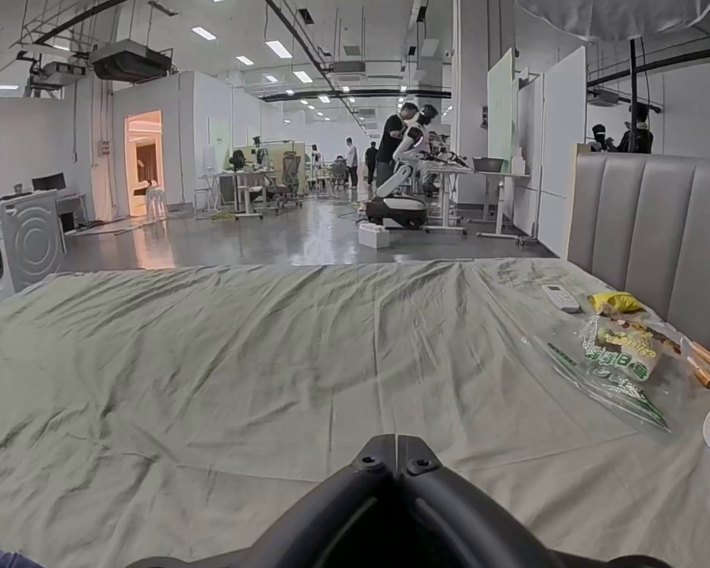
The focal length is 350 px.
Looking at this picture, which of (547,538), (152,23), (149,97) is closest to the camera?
(547,538)

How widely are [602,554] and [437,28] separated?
7.905 meters

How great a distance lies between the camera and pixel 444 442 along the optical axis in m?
0.351

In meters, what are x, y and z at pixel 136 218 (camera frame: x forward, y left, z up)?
(6.291, 4.501, 1.327)

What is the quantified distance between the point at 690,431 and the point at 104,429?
75.3cm

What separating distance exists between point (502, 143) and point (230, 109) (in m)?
6.106

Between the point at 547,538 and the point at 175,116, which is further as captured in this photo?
the point at 175,116

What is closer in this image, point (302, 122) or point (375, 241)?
point (375, 241)

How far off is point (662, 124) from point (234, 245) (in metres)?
8.980

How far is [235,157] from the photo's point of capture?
230.80 inches

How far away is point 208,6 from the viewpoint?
5.126 meters

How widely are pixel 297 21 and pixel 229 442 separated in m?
8.297

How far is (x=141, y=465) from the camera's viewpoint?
1.031ft

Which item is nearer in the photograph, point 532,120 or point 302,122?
point 532,120

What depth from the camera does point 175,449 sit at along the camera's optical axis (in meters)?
0.344

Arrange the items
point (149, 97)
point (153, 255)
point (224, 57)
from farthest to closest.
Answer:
point (224, 57) > point (149, 97) > point (153, 255)

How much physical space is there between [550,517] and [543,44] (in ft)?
24.959

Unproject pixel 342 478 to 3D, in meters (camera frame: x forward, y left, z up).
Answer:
(0.082, 0.004, -0.050)

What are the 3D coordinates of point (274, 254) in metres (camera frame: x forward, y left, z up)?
(3.340, 0.775, 0.285)

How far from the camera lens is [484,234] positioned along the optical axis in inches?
146.64

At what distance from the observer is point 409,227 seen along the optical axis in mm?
4025

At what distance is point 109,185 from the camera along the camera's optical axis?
247.59 inches

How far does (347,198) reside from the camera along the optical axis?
675.8 cm
